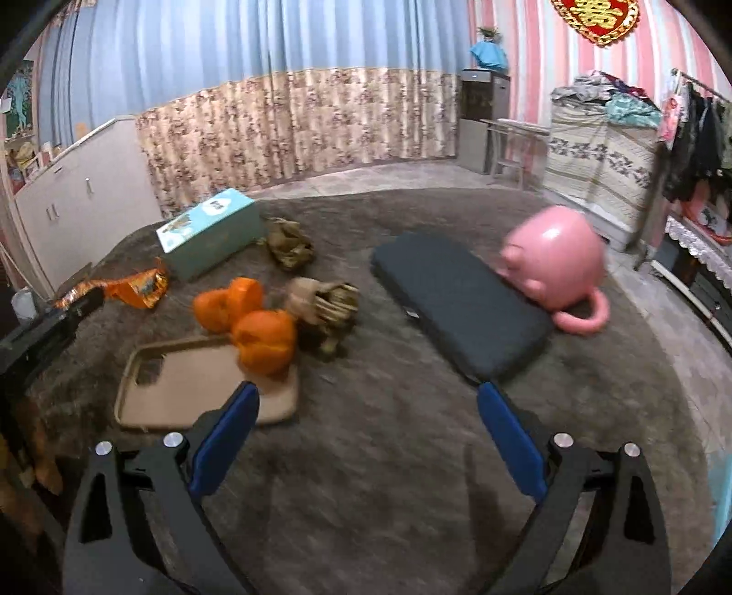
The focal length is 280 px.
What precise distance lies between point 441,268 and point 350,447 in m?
0.153

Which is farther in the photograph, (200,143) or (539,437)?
(200,143)

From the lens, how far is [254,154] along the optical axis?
1.862m

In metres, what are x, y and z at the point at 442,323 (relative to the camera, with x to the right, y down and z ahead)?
(0.050, 0.015, 0.184)

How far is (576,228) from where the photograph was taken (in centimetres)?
16.4

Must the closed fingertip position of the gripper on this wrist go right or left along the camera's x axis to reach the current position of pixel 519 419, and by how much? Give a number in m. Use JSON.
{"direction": "right", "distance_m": 0.049}

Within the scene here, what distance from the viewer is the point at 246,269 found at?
260mm

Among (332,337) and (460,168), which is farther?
(460,168)

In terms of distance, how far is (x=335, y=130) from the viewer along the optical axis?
2.043m

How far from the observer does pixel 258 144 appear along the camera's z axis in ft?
5.993

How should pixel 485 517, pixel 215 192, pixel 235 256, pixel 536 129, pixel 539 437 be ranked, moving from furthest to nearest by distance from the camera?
pixel 215 192
pixel 536 129
pixel 235 256
pixel 485 517
pixel 539 437

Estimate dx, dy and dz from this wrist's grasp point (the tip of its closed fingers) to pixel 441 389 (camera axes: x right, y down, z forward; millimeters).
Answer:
(43, 16, 29)

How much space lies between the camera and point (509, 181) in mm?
2114

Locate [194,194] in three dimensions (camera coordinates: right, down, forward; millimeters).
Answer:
(-1364, -836, 1807)

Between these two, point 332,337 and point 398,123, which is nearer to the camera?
point 332,337

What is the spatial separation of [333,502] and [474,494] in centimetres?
7.0

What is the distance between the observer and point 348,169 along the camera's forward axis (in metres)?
2.320

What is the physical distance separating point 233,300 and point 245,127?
2.168 m

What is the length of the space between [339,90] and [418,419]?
245.0cm

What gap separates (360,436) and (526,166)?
2.610 m

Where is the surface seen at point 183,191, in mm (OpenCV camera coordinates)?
(-1444, -852, 1743)

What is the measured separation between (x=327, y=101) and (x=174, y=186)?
138.7 cm

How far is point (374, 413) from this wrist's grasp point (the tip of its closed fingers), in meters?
0.034

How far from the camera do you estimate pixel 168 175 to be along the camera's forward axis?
159.3cm

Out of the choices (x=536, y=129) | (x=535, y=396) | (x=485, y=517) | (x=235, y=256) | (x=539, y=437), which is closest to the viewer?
(x=539, y=437)

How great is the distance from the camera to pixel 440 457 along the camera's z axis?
12.6cm

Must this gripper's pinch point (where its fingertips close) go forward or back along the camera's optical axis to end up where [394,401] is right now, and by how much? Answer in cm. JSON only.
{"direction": "forward", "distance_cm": 2.6}
